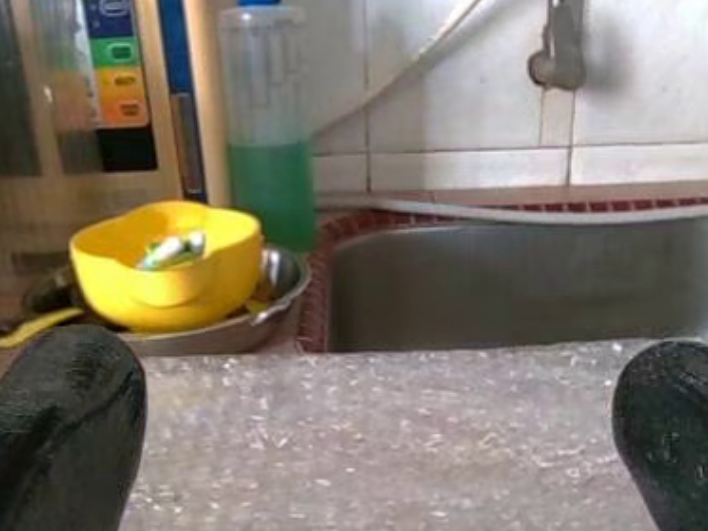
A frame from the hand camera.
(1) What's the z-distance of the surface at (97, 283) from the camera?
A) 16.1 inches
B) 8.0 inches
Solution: A) 16.1 inches
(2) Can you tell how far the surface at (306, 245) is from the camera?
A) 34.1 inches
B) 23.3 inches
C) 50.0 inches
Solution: B) 23.3 inches
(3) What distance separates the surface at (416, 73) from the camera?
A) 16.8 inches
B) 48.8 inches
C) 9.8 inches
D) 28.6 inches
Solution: D) 28.6 inches
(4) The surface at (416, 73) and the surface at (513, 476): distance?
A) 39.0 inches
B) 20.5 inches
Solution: B) 20.5 inches
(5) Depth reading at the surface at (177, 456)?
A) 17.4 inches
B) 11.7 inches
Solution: B) 11.7 inches
